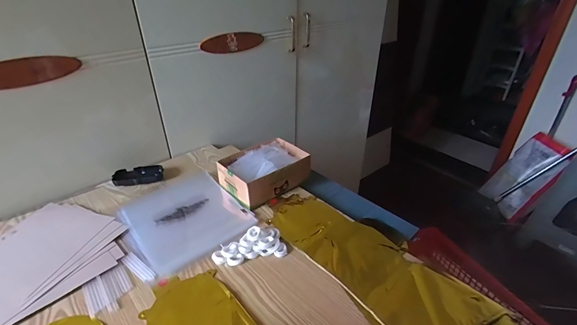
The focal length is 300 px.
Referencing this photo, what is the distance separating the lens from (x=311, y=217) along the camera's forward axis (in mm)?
635

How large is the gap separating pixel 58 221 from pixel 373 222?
0.648 metres

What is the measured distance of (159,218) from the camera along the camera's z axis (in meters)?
0.627

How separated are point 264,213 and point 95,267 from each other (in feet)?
1.039

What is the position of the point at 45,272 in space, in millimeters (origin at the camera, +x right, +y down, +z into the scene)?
(-412, 187, 515)

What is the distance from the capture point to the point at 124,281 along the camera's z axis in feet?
1.647

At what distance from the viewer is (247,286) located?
498 mm

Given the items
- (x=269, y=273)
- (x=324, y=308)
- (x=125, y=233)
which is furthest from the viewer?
(x=125, y=233)

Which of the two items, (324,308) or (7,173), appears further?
(7,173)

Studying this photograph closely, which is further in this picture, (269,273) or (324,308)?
(269,273)

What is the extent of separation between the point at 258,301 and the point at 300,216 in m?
0.203

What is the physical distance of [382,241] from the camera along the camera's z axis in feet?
1.939

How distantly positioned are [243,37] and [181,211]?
505 mm

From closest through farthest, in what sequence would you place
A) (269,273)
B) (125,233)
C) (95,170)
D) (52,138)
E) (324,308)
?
(324,308)
(269,273)
(125,233)
(52,138)
(95,170)

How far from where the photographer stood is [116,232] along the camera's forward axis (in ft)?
1.952

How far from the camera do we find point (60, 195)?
68.9cm

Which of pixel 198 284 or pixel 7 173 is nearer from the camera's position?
pixel 198 284

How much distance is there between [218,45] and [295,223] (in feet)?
1.691

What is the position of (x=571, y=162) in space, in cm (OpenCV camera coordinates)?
(171.6, -0.2, 184.2)

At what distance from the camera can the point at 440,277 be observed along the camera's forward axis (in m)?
0.519

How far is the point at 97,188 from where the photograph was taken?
0.729 meters

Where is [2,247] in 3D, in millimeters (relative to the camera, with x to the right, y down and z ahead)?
(-527, 156, 560)

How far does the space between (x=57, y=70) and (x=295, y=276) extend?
61.1 cm
